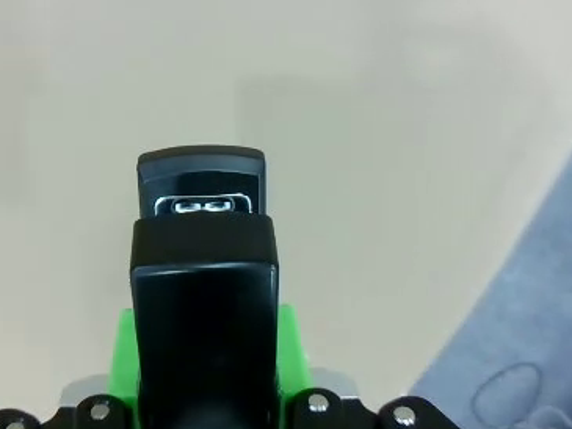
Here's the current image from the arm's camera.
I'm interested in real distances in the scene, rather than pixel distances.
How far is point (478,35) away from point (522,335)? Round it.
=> 143 centimeters.
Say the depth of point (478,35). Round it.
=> 25 centimeters.
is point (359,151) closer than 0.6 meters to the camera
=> Yes.
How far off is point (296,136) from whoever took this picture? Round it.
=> 26 centimeters.
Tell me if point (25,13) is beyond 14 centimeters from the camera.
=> Yes.
